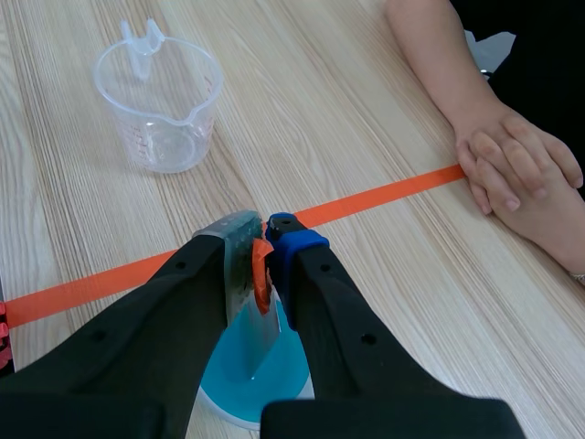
Work out how far the spot at pixel x=208, y=326 is from the camera's viewpoint. Use a full sentence. -> The spot at pixel x=208, y=326 is at a depth of 3.8 in.
What's the range from the camera to the spot at pixel x=320, y=75? Use a full sentence. -> The distance between the lens and the spot at pixel x=320, y=75 is 18.2 in.
Would you say the spot at pixel x=98, y=282 or the spot at pixel x=506, y=145 is farther from the camera? Use a full sentence. -> Of the spot at pixel x=98, y=282 and the spot at pixel x=506, y=145, the one farther from the camera is the spot at pixel x=506, y=145.
depth from camera for the spot at pixel x=105, y=214
Use a full sentence. -> The distance between the lens and the spot at pixel x=105, y=214 is 11.7 in.
